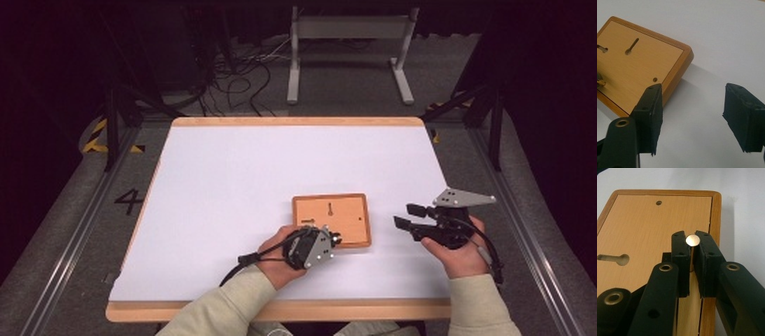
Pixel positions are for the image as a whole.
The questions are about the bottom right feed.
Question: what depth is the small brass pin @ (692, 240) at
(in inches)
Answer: The camera is 3.7in from the small brass pin @ (692, 240).

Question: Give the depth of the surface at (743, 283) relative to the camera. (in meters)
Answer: That's 0.062m.

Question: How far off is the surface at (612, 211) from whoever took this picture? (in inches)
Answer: Its depth is about 6.0in.

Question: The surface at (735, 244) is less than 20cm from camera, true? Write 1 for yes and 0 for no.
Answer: 1

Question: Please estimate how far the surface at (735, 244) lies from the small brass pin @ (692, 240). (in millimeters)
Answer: Roughly 61mm in a straight line.

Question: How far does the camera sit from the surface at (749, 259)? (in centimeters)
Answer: It's roughly 12.4cm from the lens.

